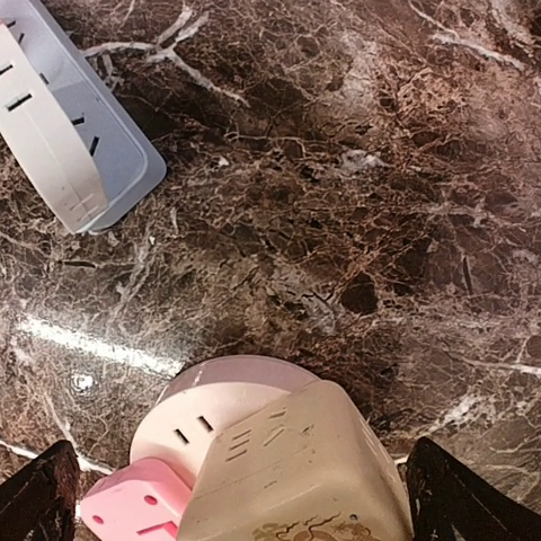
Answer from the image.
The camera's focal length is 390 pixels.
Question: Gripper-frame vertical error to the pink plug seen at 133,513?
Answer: Down 6.3 cm.

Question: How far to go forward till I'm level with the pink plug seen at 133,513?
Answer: 1.7 cm.

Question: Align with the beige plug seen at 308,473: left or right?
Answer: Right.

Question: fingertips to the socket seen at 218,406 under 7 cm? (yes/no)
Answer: Yes.

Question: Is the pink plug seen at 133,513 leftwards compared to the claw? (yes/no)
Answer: Yes.

